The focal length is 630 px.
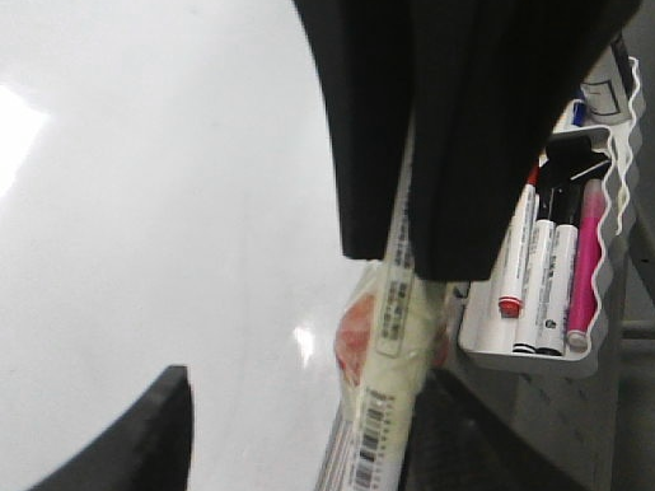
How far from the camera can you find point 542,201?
0.49 metres

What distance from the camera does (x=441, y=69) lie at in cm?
11.4

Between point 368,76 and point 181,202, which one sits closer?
point 368,76

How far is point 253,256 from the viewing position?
290 millimetres

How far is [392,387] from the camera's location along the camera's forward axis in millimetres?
136

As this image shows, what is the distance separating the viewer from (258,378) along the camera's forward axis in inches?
10.54

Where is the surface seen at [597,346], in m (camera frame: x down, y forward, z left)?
(0.063, 0.404, -0.169)

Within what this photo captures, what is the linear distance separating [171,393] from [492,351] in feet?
1.16

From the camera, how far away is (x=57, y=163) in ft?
0.94

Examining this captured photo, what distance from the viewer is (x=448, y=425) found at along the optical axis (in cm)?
9.8

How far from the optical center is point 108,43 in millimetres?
319

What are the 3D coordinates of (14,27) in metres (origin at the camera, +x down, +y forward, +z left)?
(-0.109, 0.310, 0.157)

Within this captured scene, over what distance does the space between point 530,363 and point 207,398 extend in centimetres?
23.3

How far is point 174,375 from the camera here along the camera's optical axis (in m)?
0.10

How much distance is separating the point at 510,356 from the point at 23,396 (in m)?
0.29

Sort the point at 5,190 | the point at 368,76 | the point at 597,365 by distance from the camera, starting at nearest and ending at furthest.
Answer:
the point at 368,76
the point at 5,190
the point at 597,365

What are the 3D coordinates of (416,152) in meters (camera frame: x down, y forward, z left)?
(-0.019, 0.125, -0.018)

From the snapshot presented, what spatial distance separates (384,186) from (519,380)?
0.41 metres

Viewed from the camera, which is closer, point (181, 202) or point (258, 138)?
point (181, 202)

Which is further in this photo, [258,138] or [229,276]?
[258,138]

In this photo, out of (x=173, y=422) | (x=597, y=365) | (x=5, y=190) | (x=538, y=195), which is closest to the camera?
(x=173, y=422)

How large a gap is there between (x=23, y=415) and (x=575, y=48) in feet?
0.76

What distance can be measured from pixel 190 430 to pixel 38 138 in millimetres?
227
